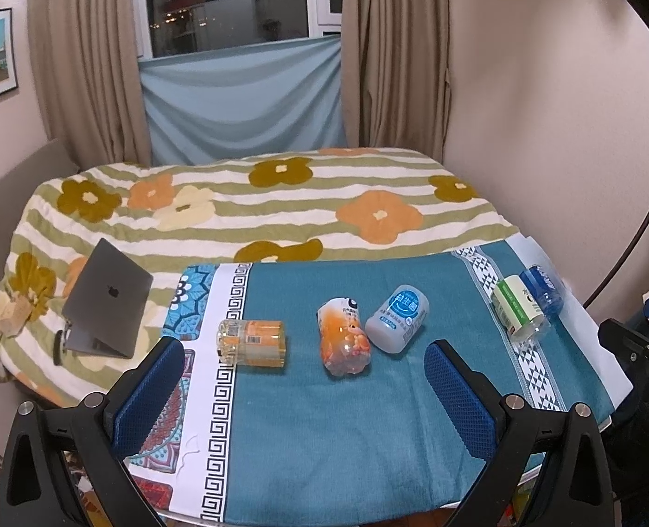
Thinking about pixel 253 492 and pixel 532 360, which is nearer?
pixel 253 492

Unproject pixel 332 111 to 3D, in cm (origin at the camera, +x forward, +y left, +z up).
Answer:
(142.9, -5.2, 84.3)

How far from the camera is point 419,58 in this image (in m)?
1.156

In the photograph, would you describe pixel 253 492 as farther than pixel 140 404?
Yes

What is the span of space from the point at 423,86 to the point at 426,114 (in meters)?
0.163

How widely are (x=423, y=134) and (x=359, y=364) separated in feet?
4.920

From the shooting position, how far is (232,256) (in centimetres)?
78.6

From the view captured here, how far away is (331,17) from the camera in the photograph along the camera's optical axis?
1.066 m

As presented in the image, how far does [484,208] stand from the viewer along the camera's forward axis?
889 millimetres

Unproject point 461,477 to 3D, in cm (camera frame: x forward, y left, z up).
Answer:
(22.8, -16.0, -24.1)

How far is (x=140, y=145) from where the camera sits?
123.0cm

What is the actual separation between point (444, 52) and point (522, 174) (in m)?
0.767

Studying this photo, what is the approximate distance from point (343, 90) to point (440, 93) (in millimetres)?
515

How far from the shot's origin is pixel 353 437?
27.9 centimetres

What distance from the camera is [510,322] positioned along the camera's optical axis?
1.150ft

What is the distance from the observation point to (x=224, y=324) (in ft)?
1.076

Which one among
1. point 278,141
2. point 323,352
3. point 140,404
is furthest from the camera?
point 278,141

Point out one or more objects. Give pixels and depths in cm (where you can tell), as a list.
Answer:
- closed grey laptop (107, 299): 55.0 cm
- teal cloth (318, 438): 28.0 cm
- window (234, 8)
- orange cup (344, 340): 31.3 cm
- flowered striped blanket (225, 206): 95.0 cm
- yellow cup (252, 342): 31.4 cm
